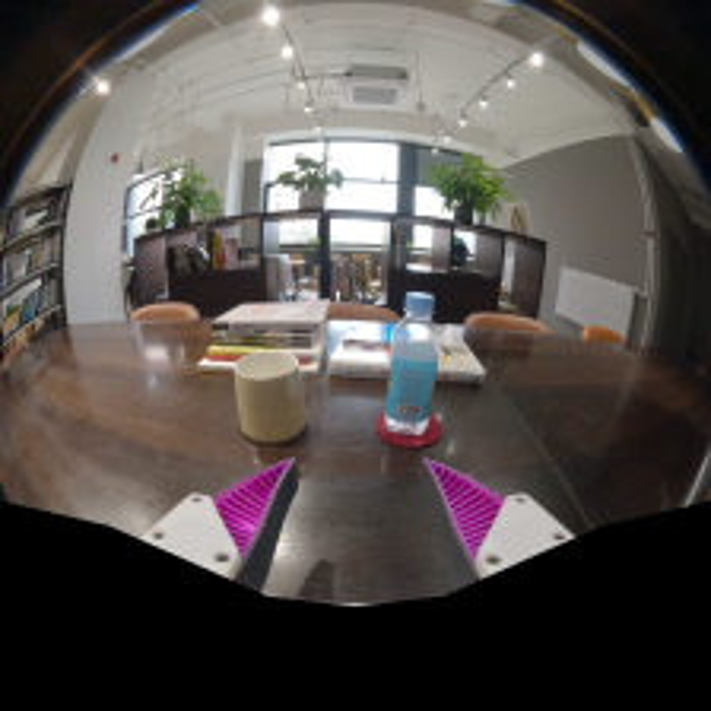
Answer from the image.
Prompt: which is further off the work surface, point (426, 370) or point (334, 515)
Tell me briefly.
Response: It's point (426, 370).

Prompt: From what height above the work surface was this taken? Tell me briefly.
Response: It's 223 mm up.

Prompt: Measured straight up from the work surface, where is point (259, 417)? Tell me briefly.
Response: Its height is 39 mm.

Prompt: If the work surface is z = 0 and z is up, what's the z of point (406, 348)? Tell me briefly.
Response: Its height is 118 mm.

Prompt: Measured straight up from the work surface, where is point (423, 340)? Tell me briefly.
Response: It's 128 mm up.

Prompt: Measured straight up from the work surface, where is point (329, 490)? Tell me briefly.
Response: It's 0 mm up.

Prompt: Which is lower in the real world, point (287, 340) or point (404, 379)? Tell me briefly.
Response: Point (287, 340) is lower.

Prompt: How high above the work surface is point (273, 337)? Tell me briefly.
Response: It's 53 mm up.

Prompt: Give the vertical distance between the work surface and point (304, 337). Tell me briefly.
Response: Its height is 54 mm.

